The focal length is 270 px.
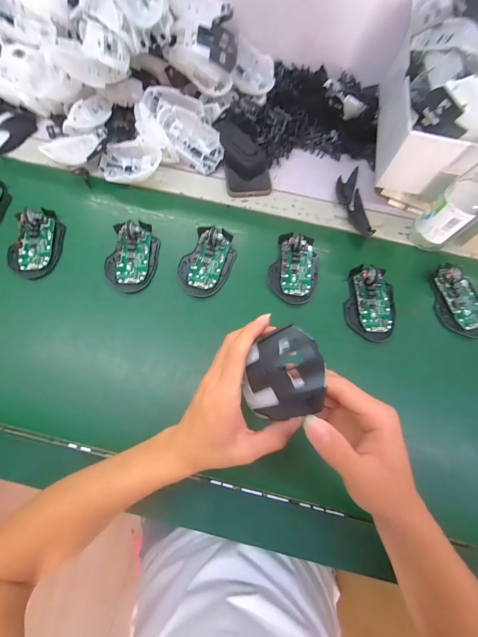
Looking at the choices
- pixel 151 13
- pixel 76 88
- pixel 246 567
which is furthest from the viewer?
pixel 76 88

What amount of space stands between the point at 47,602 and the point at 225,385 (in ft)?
4.059

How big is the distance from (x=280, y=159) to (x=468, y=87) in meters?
0.265

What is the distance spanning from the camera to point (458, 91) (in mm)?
305

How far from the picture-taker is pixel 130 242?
409 millimetres

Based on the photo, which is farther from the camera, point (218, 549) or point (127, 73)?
point (127, 73)

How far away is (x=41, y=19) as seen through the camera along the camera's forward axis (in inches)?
16.98

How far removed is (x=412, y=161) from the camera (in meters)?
0.371

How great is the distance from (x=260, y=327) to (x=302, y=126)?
465mm

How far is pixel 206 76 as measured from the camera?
43.5cm

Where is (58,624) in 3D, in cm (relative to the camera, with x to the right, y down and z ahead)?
(-57.1, 96.8, 84.8)

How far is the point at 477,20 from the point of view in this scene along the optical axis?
1.104ft

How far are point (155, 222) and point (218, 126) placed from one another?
21.2cm

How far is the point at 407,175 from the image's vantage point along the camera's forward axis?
1.285 ft

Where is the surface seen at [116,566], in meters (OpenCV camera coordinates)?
(-0.425, 0.860, 0.929)

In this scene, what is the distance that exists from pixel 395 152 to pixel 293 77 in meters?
0.271

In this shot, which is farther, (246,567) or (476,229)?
(476,229)

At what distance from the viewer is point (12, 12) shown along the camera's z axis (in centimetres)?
43.3

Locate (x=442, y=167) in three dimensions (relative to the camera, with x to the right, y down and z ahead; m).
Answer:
(0.281, -0.209, 0.370)

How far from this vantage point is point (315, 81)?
486mm

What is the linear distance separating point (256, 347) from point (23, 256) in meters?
0.393

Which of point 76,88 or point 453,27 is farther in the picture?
point 76,88

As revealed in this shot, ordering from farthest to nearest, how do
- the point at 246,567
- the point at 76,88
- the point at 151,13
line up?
the point at 76,88 > the point at 151,13 > the point at 246,567
